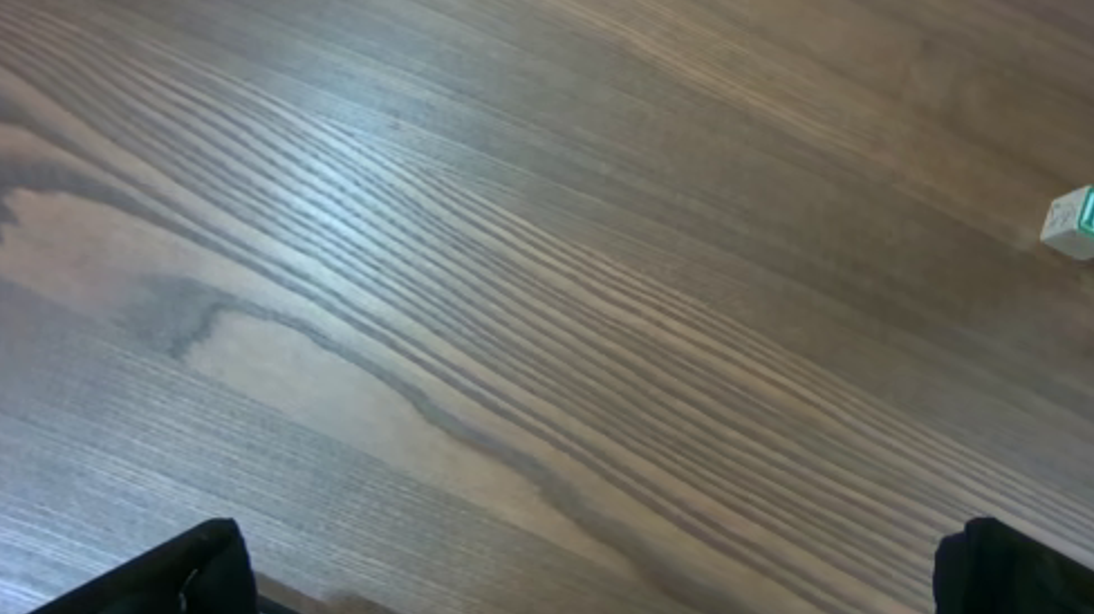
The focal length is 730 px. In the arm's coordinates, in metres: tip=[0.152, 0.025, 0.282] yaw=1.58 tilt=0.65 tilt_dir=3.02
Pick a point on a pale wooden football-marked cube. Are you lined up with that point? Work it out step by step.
Pale wooden football-marked cube: pixel (1086, 222)
Spot straight below the gripper: (551, 467)
Error right in the picture ≈ 0.298 m
Error up in the picture ≈ 0.136 m
Picture right, in the arm's axes = (cos(yaw), sin(yaw)) = (cos(1.58), sin(1.58)) = (-0.009, 1.000)
Picture up, in the arm's axes = (-sin(yaw), cos(yaw)) = (-1.000, -0.009)
Move = error right × picture right + error up × picture up = 0.298 × (-0.009, 1.000) + 0.136 × (-1.000, -0.009) = (-0.139, 0.297) m
New position = tip + move = (0.152, 0.025) + (-0.139, 0.297) = (0.013, 0.322) m
Length of the move = √((-0.139)² + 0.297²) = 0.328 m
Lined up (within 0.02 m)? 0.328 ≥ 0.02, so no
